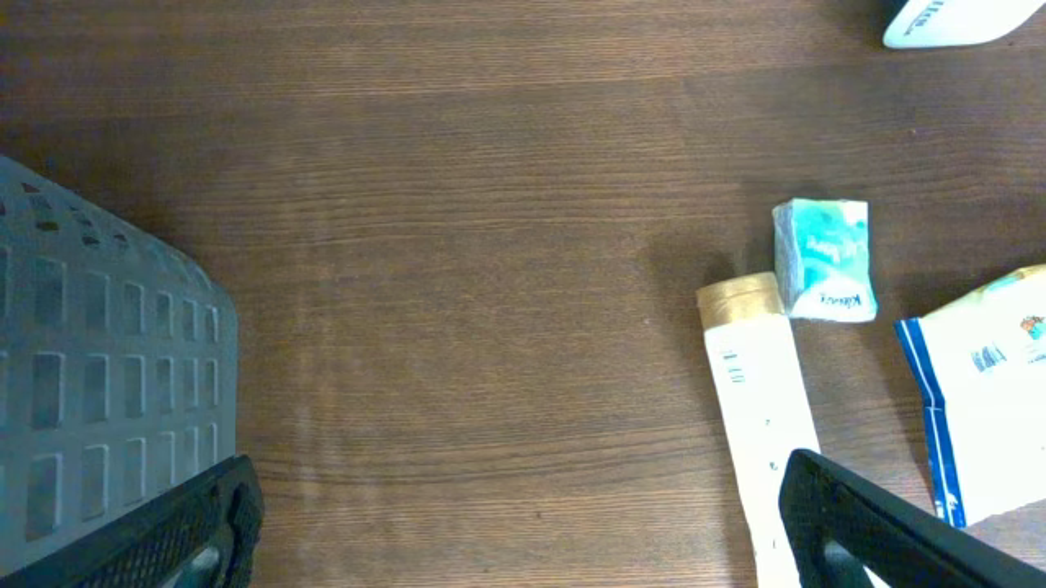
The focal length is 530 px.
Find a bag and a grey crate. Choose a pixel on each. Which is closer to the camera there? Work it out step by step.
Bag: at (989, 407), depth ≈ 32.1 cm
Grey crate: at (97, 376), depth ≈ 20.7 cm
Compare the depths: 20.7 < 32.1
Closer to the camera: grey crate
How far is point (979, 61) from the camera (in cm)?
37.5
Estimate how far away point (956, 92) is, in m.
0.372
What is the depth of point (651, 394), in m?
0.345
